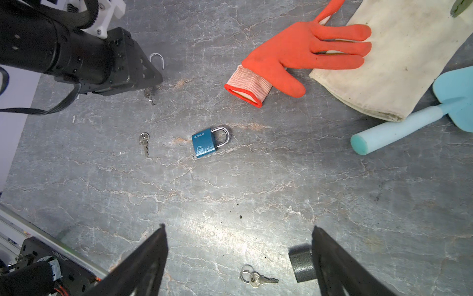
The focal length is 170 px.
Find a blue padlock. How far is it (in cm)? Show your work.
Pixel: (206, 146)
Edges: (206, 129), (215, 151)
Size in the image = √((215 − 206)² + (151 − 129)²) = 24 px
True size ≈ 3.6 cm
Depth = focal length × true size / size in the image = 170 × 3.6 / 24 = 25.5 cm
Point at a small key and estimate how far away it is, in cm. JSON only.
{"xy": [258, 279], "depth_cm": 23.2}
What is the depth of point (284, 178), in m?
0.242
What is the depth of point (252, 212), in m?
0.247
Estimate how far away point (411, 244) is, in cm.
19.7
